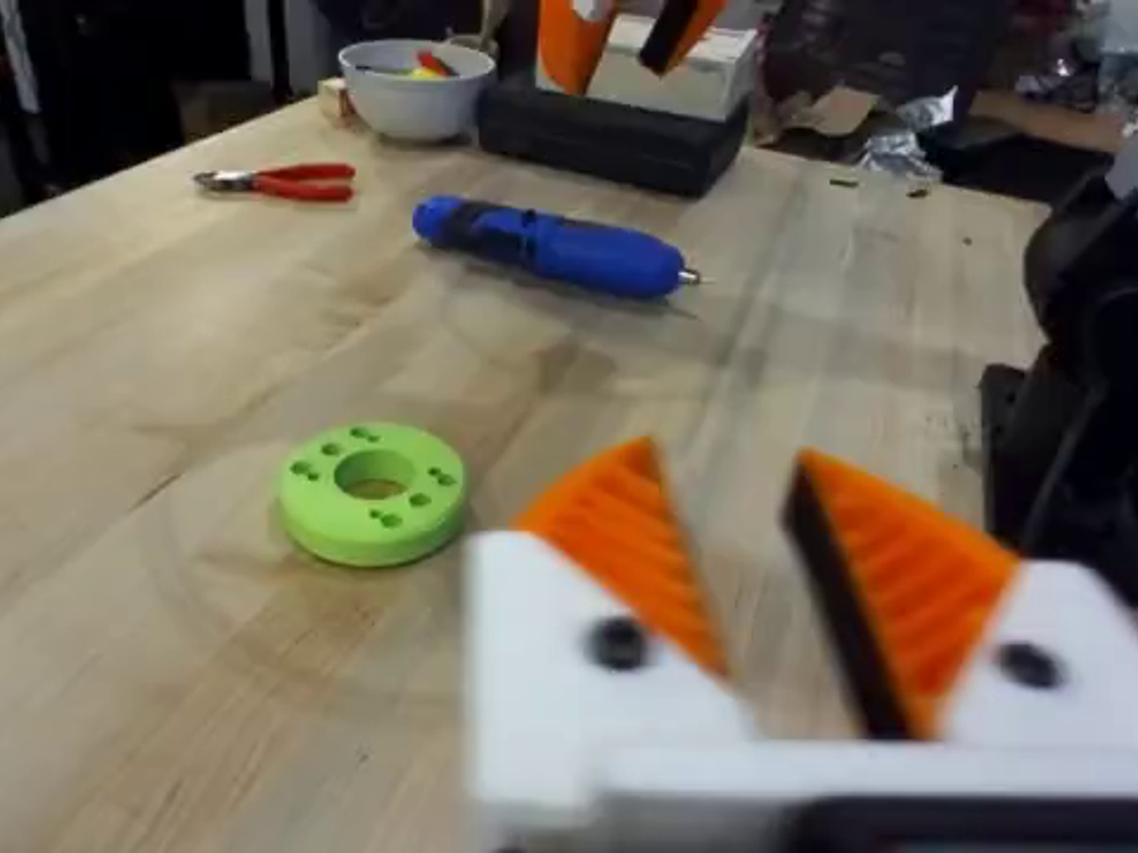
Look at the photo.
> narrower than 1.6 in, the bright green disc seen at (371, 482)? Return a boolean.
False
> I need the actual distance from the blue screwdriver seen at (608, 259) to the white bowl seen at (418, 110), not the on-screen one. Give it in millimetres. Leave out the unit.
324
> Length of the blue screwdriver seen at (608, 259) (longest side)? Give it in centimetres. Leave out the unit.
21.8
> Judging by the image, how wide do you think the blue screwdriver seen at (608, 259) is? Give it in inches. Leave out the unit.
1.6
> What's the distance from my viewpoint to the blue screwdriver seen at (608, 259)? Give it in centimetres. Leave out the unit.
59.7
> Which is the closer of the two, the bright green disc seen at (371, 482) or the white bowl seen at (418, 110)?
bright green disc
